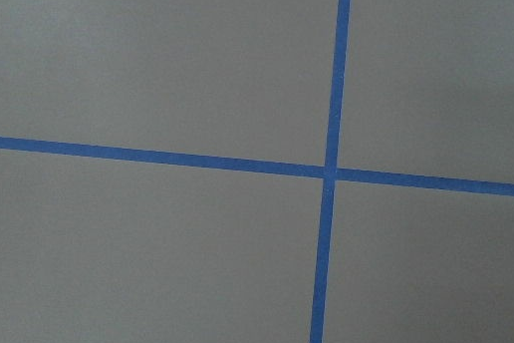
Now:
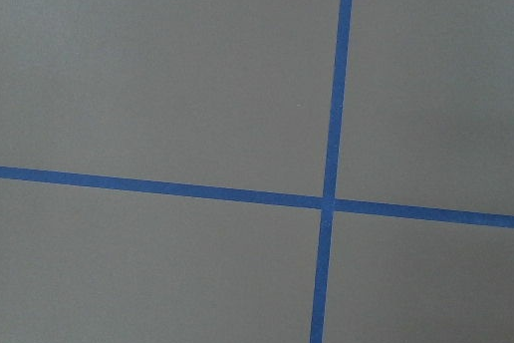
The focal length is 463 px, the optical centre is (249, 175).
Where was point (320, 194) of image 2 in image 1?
[321, 164]
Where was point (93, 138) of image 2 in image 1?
[95, 109]
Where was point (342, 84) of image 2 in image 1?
[343, 55]
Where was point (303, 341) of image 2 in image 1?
[305, 310]
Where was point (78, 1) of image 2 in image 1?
out of view
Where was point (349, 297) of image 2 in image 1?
[351, 266]
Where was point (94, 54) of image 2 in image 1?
[97, 26]
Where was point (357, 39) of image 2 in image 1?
[357, 11]
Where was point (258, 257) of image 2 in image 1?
[260, 226]
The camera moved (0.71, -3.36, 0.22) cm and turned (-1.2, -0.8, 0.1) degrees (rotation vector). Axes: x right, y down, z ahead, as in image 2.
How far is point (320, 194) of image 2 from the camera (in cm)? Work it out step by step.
In image 1: (321, 164)
Lens distortion: small
Corrected for the turn = (321, 164) rotated by (1.2, 0.8, -0.1) degrees = (328, 154)
Shift in y = 154 - 194 = -40 px
Pixels from centre = 154 - 175 = -21 px
Depth = (focal length * move down - pixels from centre * move ahead) / shift = (463 * (-3.36) - (-21) * 0.22) / (-40) = (-1555.68 - (-4.62)) / (-40) = -1551.06 / (-40) = 38.8 cm
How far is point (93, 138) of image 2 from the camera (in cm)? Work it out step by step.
In image 1: (95, 109)
Lens distortion: small
Corrected for the turn = (95, 109) rotated by (1.2, 0.8, -0.1) degrees = (102, 100)
Shift in y = 100 - 138 = -38 px
Pixels from centre = 100 - 175 = -75 px
Depth = (focal length * move down - pixels from centre * move ahead) / shift = (463 * (-3.36) - (-75) * 0.22) / (-38) = (-1555.68 - (-16.5)) / (-38) = -1539.18 / (-38) = 40.5 cm
